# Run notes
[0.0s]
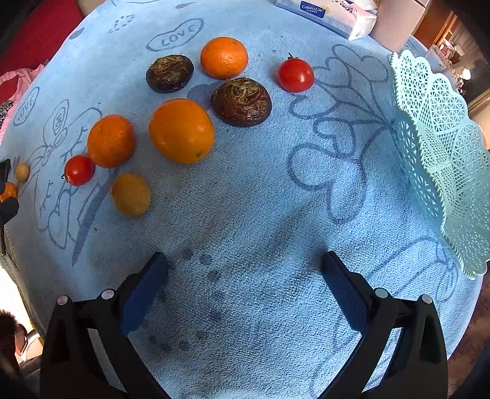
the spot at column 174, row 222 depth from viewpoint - 11.1 cm
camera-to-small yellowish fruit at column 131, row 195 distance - 9.8 cm
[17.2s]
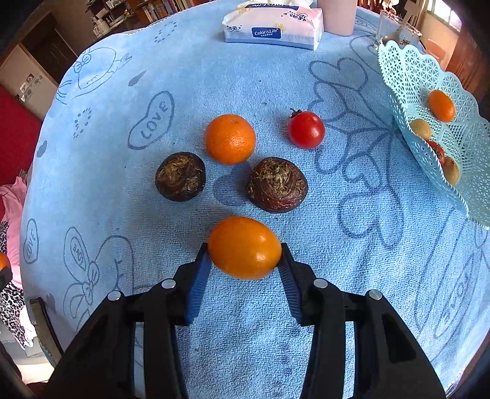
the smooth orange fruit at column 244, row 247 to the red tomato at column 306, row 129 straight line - 9.2 cm
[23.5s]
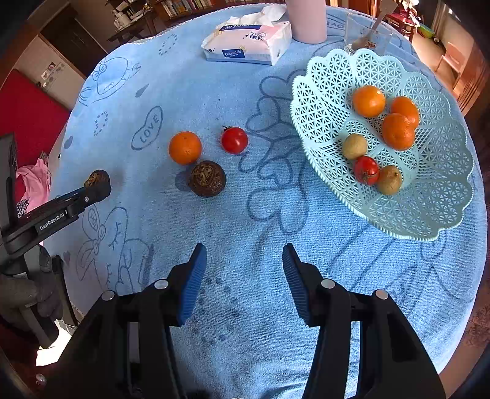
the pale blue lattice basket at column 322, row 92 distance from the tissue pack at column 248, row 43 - 13.4 cm
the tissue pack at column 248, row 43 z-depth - 19.6 cm
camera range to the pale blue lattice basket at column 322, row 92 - 16.6 cm
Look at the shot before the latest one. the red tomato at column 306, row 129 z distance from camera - 12.4 cm
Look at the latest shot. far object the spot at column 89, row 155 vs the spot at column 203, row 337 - The spot at column 89, row 155
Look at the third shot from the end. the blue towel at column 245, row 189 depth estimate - 11.4 cm
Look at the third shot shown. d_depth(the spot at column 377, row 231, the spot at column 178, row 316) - 8.2 cm
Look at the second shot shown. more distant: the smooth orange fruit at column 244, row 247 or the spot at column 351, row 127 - The spot at column 351, row 127
